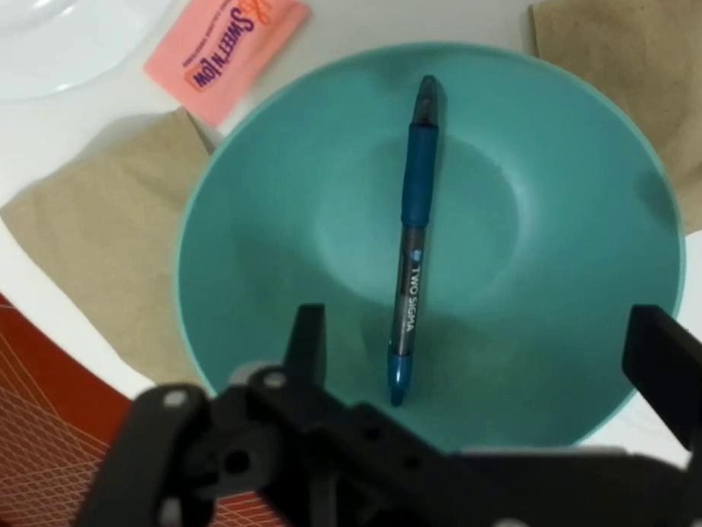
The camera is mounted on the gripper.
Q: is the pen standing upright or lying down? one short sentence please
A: the pen is lying down.
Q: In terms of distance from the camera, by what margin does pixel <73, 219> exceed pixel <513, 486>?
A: 6.1 inches
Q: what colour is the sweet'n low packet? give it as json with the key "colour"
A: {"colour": "pink"}
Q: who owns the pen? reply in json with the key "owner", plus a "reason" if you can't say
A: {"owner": null, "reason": "can't tell who owns the pen from a photo"}
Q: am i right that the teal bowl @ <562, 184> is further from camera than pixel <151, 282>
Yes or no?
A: no
